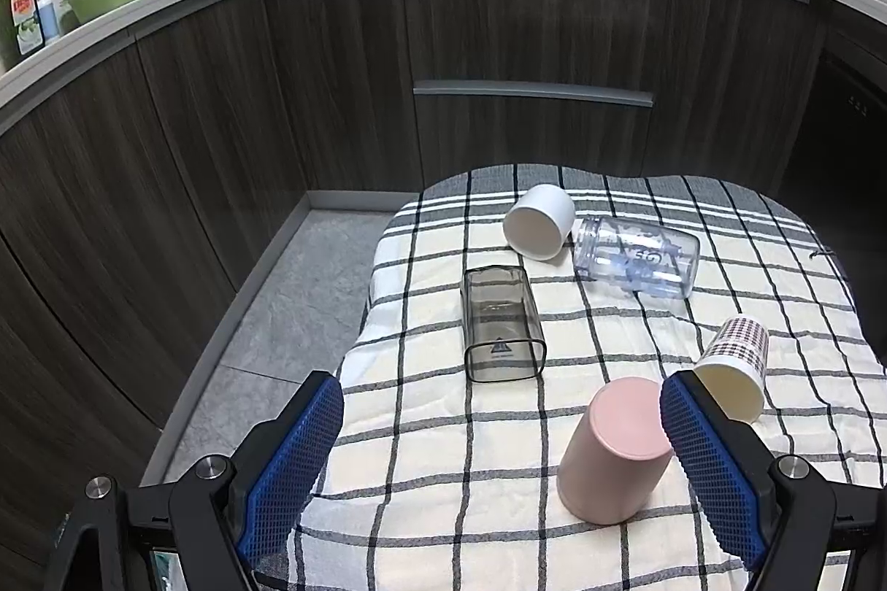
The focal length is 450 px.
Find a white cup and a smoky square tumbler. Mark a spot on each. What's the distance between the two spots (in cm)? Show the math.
White cup: pixel (540, 222), depth: about 46.4 cm
Smoky square tumbler: pixel (500, 324), depth: about 42.6 cm
Gap across the image: about 10.9 cm
Depth gap = 46.4 - 42.6 = 3.8 cm
Straight-line distance = sqrt(gap across the image^2 + depth gap^2) = sqrt(10.9^2 + 3.8^2) = 11.5 cm
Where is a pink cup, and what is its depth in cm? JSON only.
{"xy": [617, 450], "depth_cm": 22.4}
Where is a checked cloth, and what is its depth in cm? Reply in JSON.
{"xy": [478, 549], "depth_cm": 27.0}
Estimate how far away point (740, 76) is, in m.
0.92
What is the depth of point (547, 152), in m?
1.14
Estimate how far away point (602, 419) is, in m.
0.24
